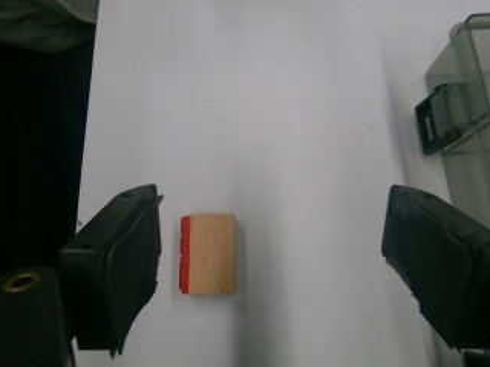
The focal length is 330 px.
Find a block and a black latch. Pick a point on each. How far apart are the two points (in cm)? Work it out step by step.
Block: pixel (209, 253), depth: about 14.8 cm
Black latch: pixel (438, 116), depth: about 15.3 cm
Offset across the image: about 12.2 cm
Depth offset = 15.3 - 14.8 = 0.5 cm
Distance = sqrt(offset across the image^2 + depth offset^2) = sqrt(12.2^2 + 0.5^2) = 12.2 cm
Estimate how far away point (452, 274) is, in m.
0.07
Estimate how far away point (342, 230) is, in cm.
16.4
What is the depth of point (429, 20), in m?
0.19
